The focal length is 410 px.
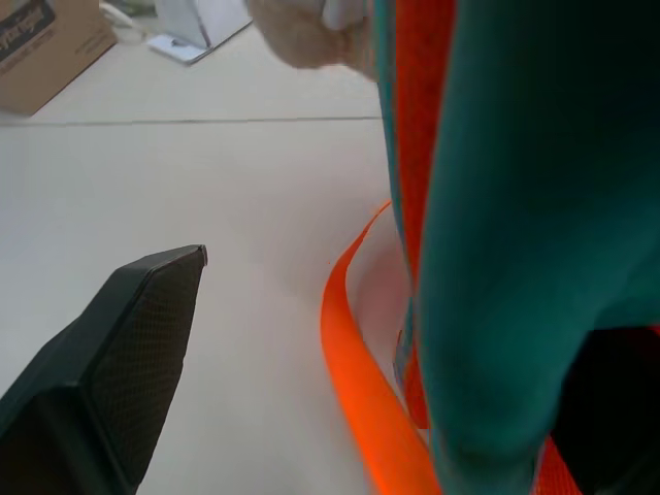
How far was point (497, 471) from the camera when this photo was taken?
0.226 ft

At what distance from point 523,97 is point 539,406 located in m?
0.05

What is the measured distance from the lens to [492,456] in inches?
2.55

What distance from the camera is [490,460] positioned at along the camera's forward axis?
65 millimetres

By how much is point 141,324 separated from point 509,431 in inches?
2.40

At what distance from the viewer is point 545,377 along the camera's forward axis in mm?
60

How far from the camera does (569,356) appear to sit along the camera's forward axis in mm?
61

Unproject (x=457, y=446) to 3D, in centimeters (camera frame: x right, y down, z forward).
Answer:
(2.2, 3.3, 6.6)

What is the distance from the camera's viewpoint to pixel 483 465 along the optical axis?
0.07 meters

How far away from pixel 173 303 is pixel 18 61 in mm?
493

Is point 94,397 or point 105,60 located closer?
point 94,397

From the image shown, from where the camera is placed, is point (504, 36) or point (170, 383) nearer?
point (504, 36)

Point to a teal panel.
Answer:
(494, 205)

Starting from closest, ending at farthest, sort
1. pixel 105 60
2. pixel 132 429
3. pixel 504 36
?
1. pixel 504 36
2. pixel 132 429
3. pixel 105 60

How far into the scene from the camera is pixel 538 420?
64 mm

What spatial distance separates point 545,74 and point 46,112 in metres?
0.57

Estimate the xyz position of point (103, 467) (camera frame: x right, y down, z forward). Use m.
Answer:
(-0.033, 0.033, 0.059)

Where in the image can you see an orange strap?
(355, 351)

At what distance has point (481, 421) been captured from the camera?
0.205ft
